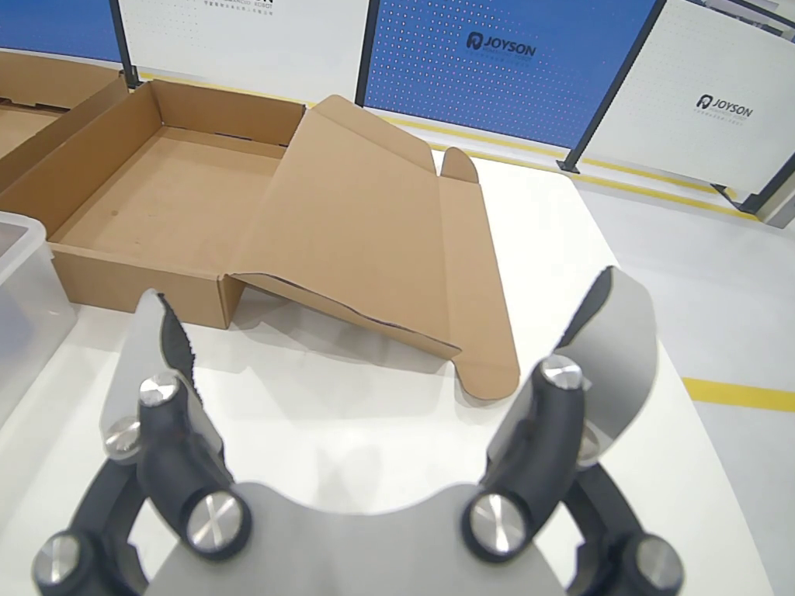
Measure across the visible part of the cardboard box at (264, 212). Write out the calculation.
Real size ≈ 48.1 cm
Edge pixels: (43, 160), (497, 268)
Size in the image = √((497 − 43)² + (268 − 160)²) = 467 px
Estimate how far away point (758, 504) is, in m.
1.061
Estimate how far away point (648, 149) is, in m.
2.357
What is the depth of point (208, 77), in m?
2.356
